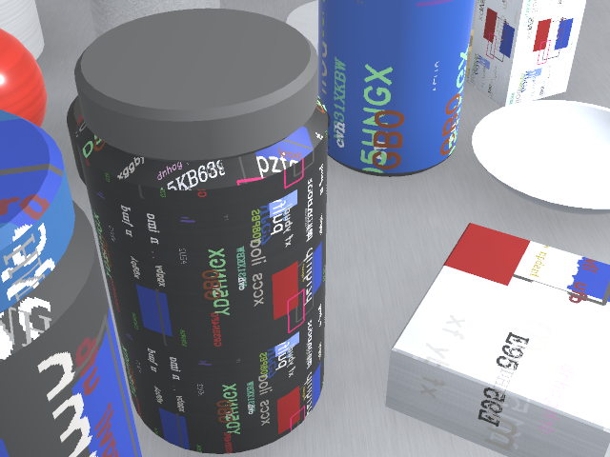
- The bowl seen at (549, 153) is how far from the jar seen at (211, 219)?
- roughly 25.9cm
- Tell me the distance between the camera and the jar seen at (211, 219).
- roughly 20.2cm
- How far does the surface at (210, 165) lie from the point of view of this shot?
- roughly 19.7cm
